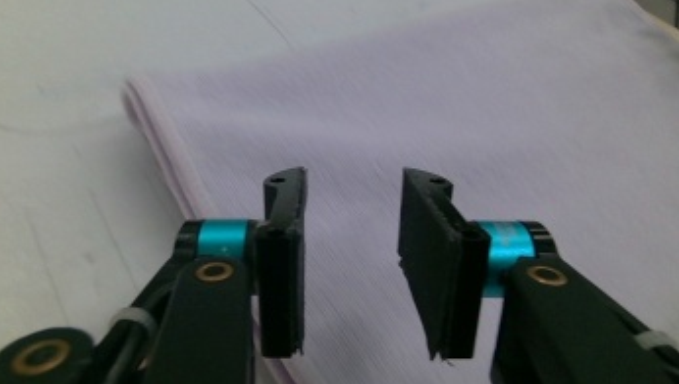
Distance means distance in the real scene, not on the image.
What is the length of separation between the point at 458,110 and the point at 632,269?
106 mm

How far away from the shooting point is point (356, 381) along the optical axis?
12.8cm

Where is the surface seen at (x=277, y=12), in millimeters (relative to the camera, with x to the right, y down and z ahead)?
(-37, -106, 247)

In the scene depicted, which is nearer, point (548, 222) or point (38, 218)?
point (38, 218)

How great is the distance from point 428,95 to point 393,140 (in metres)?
0.047

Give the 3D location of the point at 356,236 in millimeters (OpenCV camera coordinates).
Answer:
(6, 16, 158)

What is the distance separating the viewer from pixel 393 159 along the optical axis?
7.46 inches

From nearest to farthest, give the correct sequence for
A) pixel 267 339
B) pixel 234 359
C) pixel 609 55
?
pixel 234 359 → pixel 267 339 → pixel 609 55

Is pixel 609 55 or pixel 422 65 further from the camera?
pixel 609 55

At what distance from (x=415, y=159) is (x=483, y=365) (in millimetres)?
92

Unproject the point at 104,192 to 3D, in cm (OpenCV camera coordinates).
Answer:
(-8.3, 0.0, 14.5)

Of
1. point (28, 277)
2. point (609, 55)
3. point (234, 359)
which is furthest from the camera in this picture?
point (609, 55)

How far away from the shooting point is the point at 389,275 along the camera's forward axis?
0.482 feet

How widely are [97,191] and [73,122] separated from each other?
1.44 inches

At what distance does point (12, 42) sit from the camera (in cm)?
17.9

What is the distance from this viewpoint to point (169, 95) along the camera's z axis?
0.538 feet

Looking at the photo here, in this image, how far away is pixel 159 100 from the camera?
0.154m

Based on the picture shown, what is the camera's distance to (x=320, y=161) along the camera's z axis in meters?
0.174

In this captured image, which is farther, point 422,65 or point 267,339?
point 422,65

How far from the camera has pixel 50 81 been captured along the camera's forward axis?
0.170 m

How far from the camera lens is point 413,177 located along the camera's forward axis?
102 millimetres

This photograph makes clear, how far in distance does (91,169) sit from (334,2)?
188 millimetres

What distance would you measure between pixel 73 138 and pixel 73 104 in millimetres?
19
